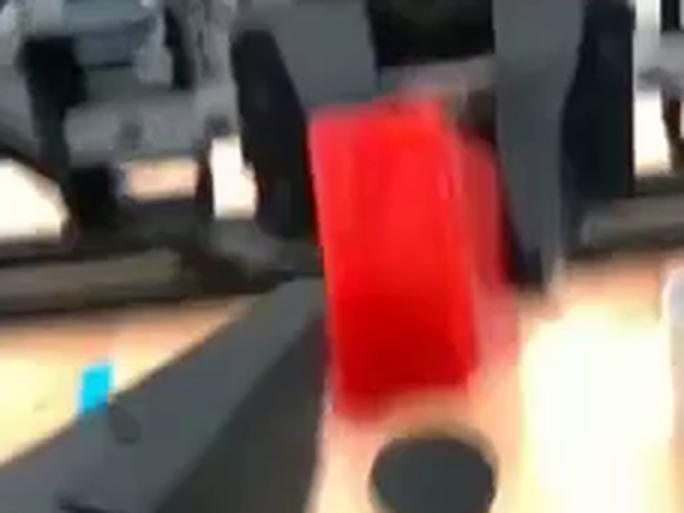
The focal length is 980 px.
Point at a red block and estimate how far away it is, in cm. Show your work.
Location: (403, 175)
Opposite edges: (400, 99), (426, 389)
Apparent size = √((426 - 400)² + (389 - 99)²) = 291 px
True size ≈ 3.4 cm
Depth = focal length · true size / apparent size = 980 · 3.4 / 291 = 11.5 cm
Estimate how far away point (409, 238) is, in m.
0.114
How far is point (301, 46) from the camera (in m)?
0.201
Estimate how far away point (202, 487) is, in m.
0.068
